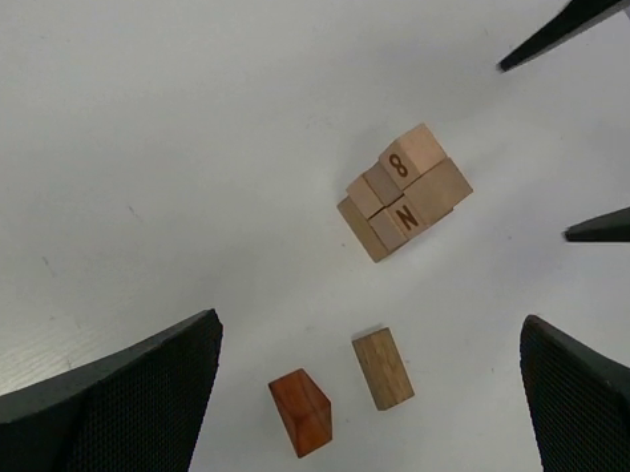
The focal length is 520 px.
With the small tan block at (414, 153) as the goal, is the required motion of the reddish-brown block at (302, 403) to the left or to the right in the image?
right
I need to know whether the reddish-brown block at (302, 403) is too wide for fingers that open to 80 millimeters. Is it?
nope
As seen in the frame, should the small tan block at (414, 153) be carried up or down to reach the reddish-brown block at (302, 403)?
down
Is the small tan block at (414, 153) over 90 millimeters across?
nope
